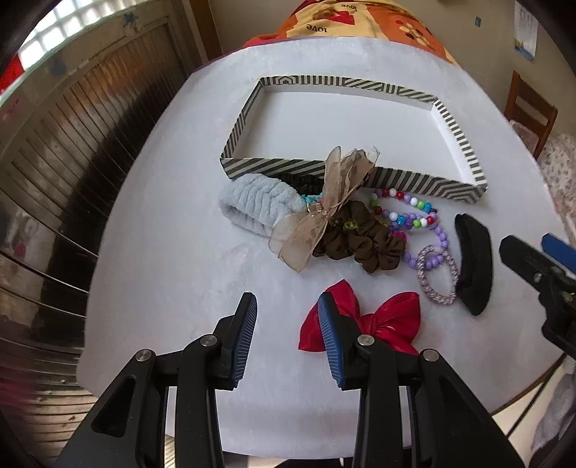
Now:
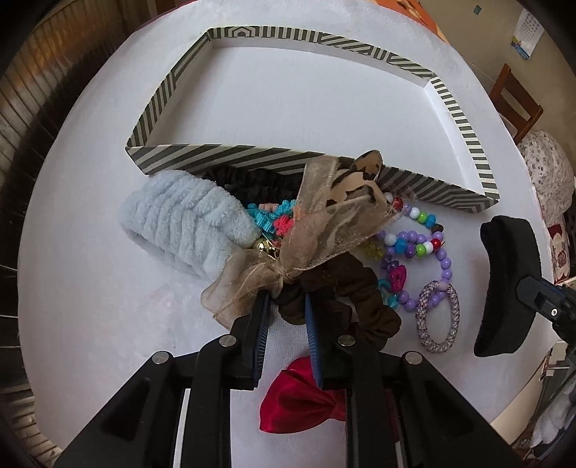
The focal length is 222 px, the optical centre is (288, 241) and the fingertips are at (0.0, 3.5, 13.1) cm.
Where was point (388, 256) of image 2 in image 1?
[392, 226]
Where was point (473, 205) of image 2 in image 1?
[465, 194]
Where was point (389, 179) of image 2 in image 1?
[393, 179]
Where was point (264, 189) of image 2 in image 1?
[310, 186]
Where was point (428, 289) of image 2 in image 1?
[424, 250]
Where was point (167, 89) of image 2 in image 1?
[241, 124]
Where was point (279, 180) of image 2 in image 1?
[319, 182]
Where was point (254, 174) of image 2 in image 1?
[304, 178]
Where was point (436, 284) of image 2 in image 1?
[432, 247]
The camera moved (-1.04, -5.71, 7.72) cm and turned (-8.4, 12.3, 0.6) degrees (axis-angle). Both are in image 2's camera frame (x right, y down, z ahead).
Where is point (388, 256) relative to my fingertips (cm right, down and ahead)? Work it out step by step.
Same point in image 1: (392, 226)
Lens distortion: small
Without the rotation = (392, 226) rotated by (8.4, -12.3, -0.6) degrees = (340, 194)
Disparity in y = 194 - 256 = -62 px
Pixels from centre = 194 - 241 = -47 px
Depth = (focal length · move down - pixels from centre · move ahead) / disparity = (222 · (-5.71) - (-47) · 7.72) / (-62) = (-1267.62 - (-362.84)) / (-62) = -904.78 / (-62) = 14.6 cm
Right of the camera ≈ 7.1 cm
Down from the camera ≈ 1.1 cm
Offset = (right, down, depth) - fingertips = (7.1, 1.1, 14.6) - (0.0, 3.5, 13.1) = (7.1, -2.4, 1.5) cm
If I closed now, would that point be between the fingertips? no
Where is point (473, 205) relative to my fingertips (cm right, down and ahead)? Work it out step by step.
Same point in image 1: (465, 194)
Lens distortion: large, but it mostly cancels out here
Without the rotation = (465, 194) rotated by (8.4, -12.3, -0.6) degrees = (402, 166)
Disparity in x = 402 - 473 = -71 px
Pixels from centre = 402 - 288 = 114 px
Depth = (focal length · move right - pixels from centre · move ahead) / disparity = (222 · (-1.04) - 114 · 7.72) / (-71) = (-230.88 - 880.08) / (-71) = -1110.96 / (-71) = 15.6 cm
Right of the camera ≈ 17.8 cm
Down from the camera ≈ -3.5 cm
Offset = (right, down, depth) - fingertips = (17.8, -3.5, 15.6) - (0.0, 3.5, 13.1) = (17.8, -7.0, 2.5) cm
If I closed now, would that point be between the fingertips? no
